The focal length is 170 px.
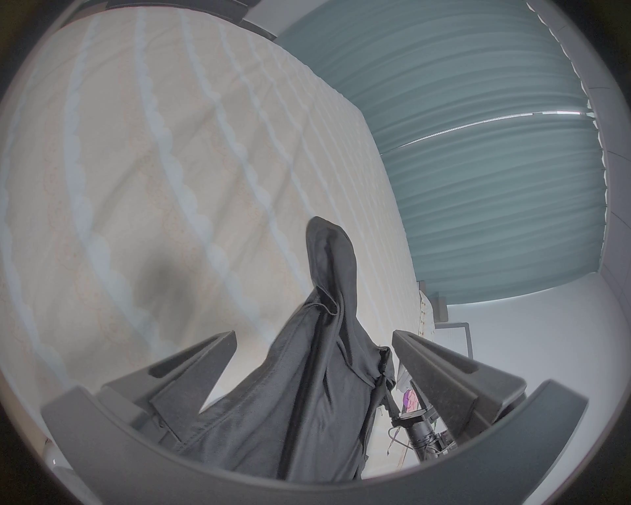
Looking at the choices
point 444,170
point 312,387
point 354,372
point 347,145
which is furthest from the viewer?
point 444,170

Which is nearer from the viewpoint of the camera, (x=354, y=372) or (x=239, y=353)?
(x=239, y=353)

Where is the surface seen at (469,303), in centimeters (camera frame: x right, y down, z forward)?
(168.4, 55.7, 141.8)

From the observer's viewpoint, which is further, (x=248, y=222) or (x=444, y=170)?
(x=444, y=170)

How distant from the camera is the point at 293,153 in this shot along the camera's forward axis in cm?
23.6

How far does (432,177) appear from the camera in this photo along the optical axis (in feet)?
3.717

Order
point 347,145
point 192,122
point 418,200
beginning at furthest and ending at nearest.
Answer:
point 418,200
point 347,145
point 192,122

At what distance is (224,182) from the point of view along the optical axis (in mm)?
142

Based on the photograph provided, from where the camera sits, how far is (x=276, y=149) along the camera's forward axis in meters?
0.206

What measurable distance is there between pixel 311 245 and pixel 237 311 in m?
0.125

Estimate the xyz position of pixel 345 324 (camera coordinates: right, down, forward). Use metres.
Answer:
(0.043, 0.103, 0.232)

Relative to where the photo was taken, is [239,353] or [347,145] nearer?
[239,353]

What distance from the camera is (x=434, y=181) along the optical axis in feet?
3.730

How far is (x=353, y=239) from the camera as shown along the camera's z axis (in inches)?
13.83

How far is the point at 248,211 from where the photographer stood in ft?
0.526

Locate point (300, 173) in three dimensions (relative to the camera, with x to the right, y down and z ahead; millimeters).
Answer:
(-22, -119, 243)

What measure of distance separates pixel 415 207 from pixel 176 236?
1.595 m

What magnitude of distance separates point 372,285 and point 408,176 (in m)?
1.250

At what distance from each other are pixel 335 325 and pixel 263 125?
28.2 centimetres

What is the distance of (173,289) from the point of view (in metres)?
0.098

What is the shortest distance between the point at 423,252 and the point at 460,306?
0.807 meters

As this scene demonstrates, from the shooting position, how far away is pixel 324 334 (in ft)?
0.644

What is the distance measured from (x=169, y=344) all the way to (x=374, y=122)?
1.627 meters
